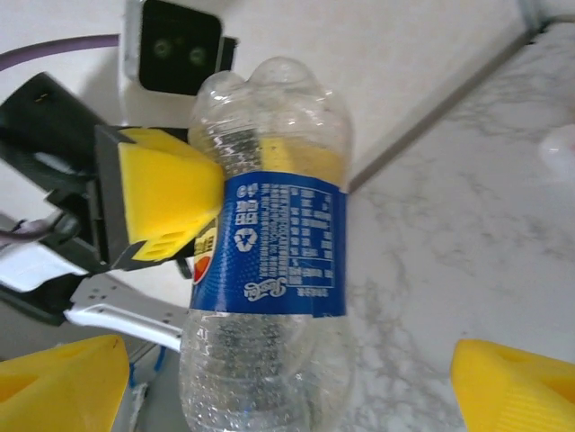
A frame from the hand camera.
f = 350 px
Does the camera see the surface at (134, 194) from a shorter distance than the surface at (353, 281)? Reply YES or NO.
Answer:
YES
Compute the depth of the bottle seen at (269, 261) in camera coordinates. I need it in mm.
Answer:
Around 107 millimetres
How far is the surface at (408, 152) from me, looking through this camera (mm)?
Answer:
Around 696 millimetres
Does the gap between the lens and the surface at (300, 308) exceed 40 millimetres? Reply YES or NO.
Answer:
YES
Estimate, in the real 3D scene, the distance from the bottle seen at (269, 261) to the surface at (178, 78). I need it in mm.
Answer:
Around 124 millimetres
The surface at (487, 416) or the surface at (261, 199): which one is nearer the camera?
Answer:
The surface at (487, 416)
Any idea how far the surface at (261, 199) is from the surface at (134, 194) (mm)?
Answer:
Around 45 millimetres
